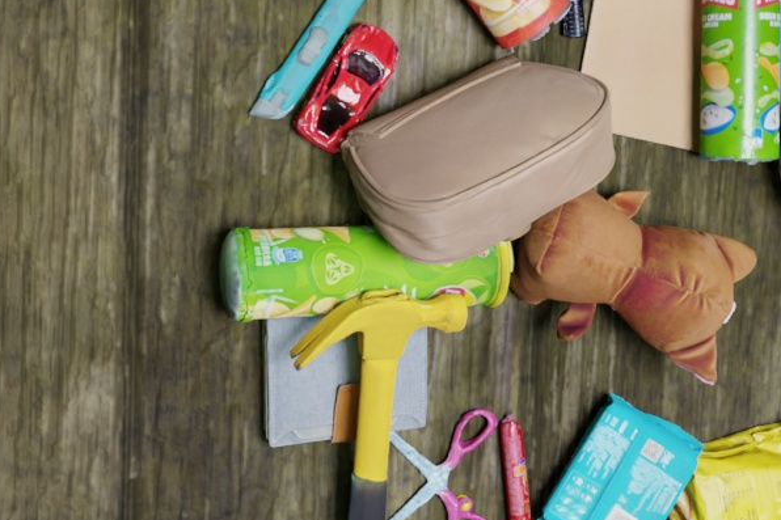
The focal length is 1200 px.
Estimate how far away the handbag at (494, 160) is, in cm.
91.9
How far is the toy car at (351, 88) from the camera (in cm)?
93.9
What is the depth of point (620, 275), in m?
0.93
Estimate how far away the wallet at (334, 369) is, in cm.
94.6
